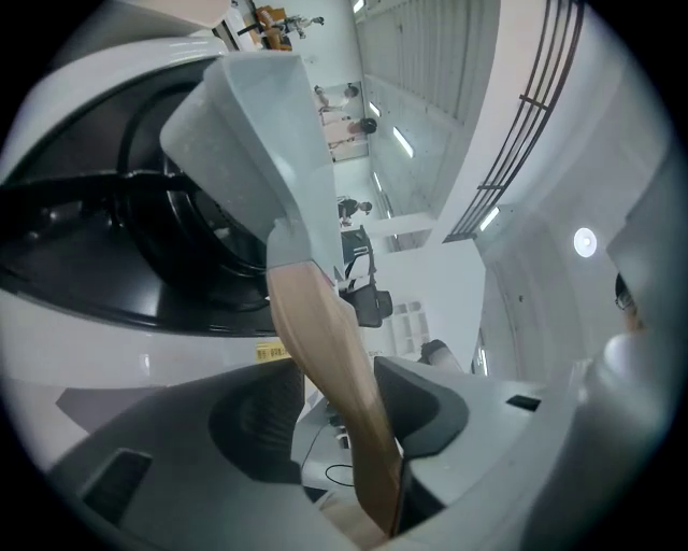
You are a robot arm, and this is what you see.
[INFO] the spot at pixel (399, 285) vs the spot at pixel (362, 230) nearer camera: The spot at pixel (362, 230)
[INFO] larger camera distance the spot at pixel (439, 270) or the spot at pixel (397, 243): The spot at pixel (397, 243)
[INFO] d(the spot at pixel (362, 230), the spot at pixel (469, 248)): 2.95 m
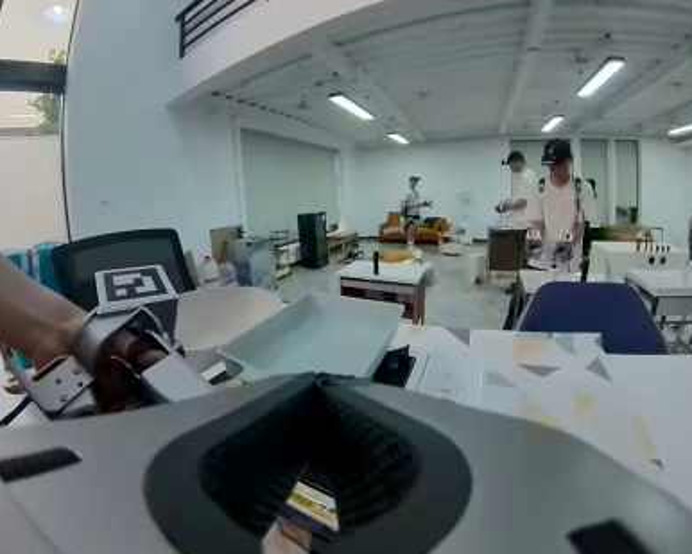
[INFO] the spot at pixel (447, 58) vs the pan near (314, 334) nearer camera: The pan near (314, 334)
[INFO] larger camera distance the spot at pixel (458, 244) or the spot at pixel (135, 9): The spot at pixel (458, 244)
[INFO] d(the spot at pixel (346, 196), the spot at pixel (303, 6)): 4.89 m
